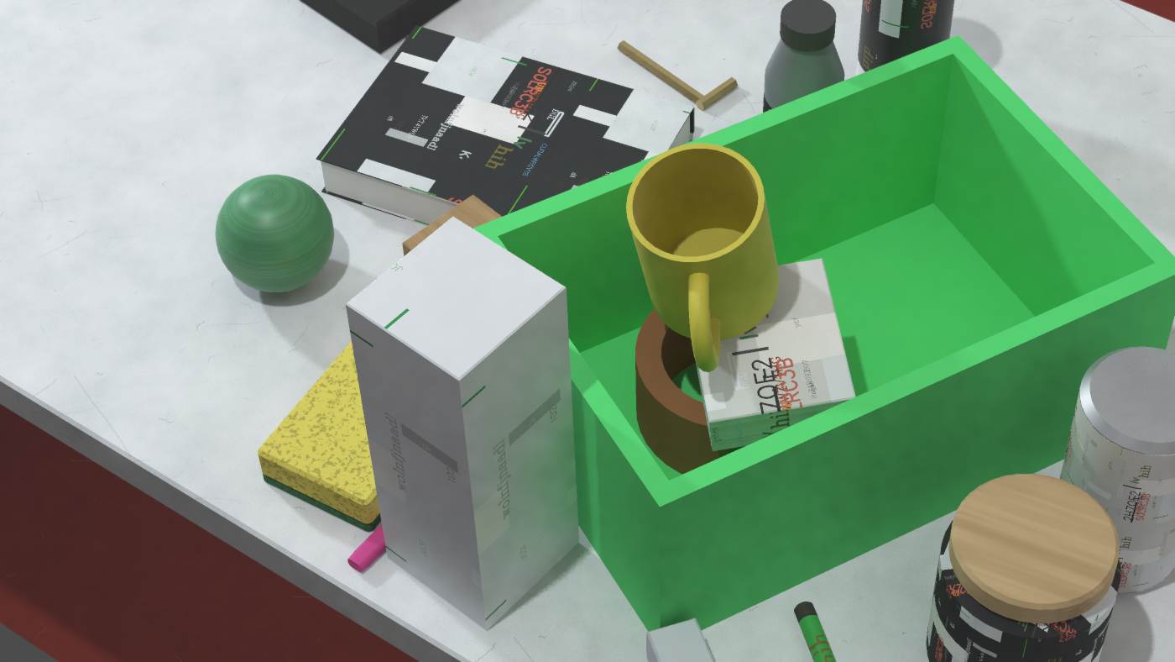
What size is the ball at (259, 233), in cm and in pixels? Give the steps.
Physical span ≈ 6.6 cm
Opposite edges: (215, 233), (334, 233)
Span in pixels = 334 − 215 = 119 px
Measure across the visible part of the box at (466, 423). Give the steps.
Physical span ≈ 10.0 cm
Opposite edges: (367, 440), (571, 406)
Span in pixels = √((571 − 367)² + (440 − 406)²) = 207 px
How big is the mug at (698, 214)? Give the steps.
Physical span ≈ 10.2 cm
Opposite edges: (678, 146), (734, 336)
Span in pixels = √((734 − 678)² + (336 − 146)²) = 198 px
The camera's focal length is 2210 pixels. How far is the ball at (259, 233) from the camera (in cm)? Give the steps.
Depth = focal length × physical span ÷ span in pixels = 2210 × 6.6 ÷ 119 = 122.6 cm
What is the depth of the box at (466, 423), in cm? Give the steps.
Depth = focal length × physical span ÷ span in pixels = 2210 × 10.0 ÷ 207 = 106.8 cm
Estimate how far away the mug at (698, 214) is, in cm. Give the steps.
Depth = focal length × physical span ÷ span in pixels = 2210 × 10.2 ÷ 198 = 113.8 cm
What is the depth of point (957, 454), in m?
1.114
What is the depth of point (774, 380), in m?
1.107
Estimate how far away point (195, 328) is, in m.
1.250
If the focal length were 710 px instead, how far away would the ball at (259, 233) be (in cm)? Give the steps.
Depth = focal length × physical span ÷ span in pixels = 710 × 6.6 ÷ 119 = 39.4 cm
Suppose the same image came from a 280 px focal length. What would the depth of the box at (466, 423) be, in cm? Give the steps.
Depth = focal length × physical span ÷ span in pixels = 280 × 10.0 ÷ 207 = 13.5 cm
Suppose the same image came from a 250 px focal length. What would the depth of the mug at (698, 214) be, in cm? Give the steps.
Depth = focal length × physical span ÷ span in pixels = 250 × 10.2 ÷ 198 = 12.9 cm
